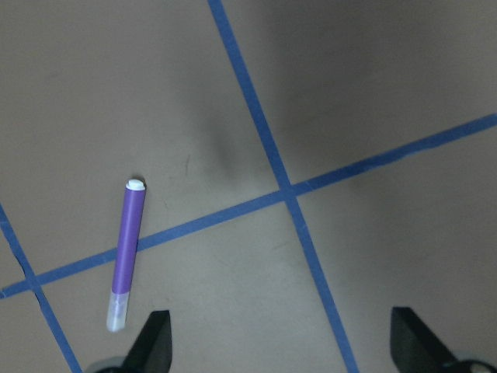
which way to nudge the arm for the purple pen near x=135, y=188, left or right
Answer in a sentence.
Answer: Aligning the TCP with the purple pen near x=135, y=188 requires a shift to the left.
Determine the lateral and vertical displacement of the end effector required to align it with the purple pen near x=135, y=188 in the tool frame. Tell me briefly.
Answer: Shift 10.7 cm to the left and 4.2 cm up.
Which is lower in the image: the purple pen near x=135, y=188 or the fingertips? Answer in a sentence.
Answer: In the image, the fingertips appear lower than the purple pen near x=135, y=188.
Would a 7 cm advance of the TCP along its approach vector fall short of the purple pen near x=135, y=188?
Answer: yes
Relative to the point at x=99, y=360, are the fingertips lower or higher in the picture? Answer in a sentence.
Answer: The fingertips are higher in the picture.
